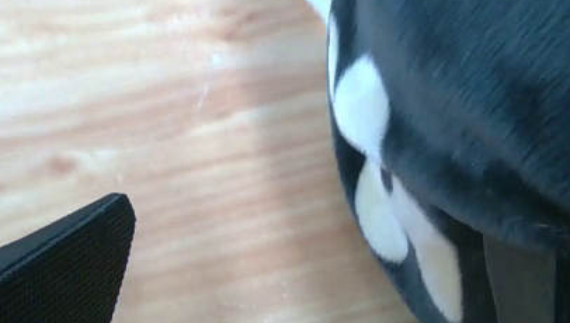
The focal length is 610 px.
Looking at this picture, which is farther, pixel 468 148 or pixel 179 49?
pixel 179 49

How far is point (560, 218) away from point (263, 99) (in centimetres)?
19.5

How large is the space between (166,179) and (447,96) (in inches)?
6.62

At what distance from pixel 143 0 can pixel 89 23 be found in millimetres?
28

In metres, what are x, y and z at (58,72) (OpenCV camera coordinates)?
(-0.102, -0.041, 0.280)

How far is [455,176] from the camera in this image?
12.6cm

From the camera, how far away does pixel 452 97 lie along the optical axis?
11.5 cm

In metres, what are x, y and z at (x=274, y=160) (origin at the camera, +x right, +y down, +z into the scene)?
(-0.004, -0.001, 0.269)

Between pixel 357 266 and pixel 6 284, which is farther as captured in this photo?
pixel 357 266

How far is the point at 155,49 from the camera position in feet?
0.946

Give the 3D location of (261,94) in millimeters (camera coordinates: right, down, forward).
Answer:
(-10, -31, 282)

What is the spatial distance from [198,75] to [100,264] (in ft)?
0.536

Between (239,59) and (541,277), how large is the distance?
0.206 meters

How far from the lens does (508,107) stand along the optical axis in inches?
3.90

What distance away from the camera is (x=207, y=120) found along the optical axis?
0.275 metres

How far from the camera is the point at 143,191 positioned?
260 millimetres

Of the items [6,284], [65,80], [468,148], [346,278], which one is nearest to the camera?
[6,284]

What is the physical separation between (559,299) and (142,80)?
0.222 m

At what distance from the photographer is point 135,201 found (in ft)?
0.847

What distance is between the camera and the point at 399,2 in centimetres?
12.7

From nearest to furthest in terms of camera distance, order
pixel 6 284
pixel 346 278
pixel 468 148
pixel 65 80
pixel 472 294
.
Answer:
1. pixel 6 284
2. pixel 468 148
3. pixel 472 294
4. pixel 346 278
5. pixel 65 80

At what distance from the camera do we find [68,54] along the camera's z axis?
0.934 ft

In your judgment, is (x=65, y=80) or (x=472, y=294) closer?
(x=472, y=294)
